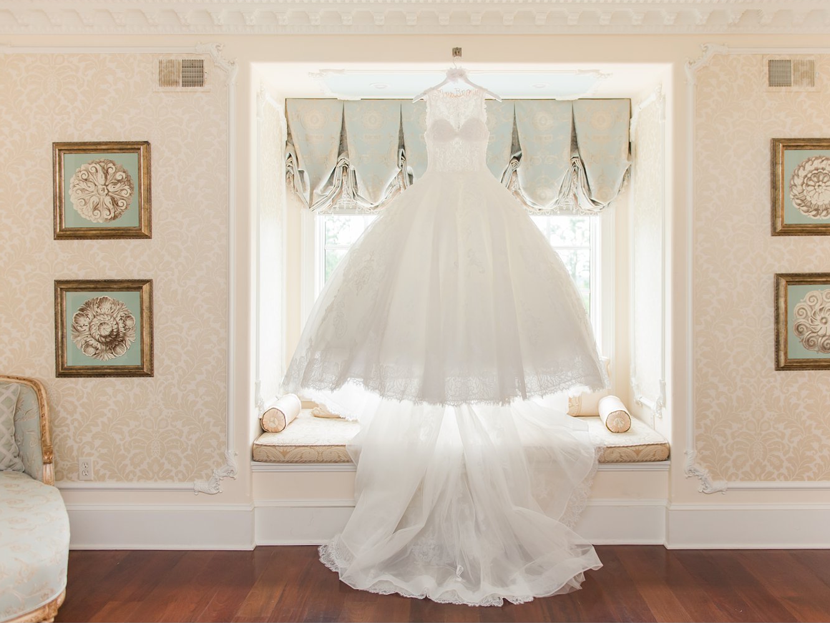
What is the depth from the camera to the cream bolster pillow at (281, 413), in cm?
356.1
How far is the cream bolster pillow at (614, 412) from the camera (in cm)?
359.2
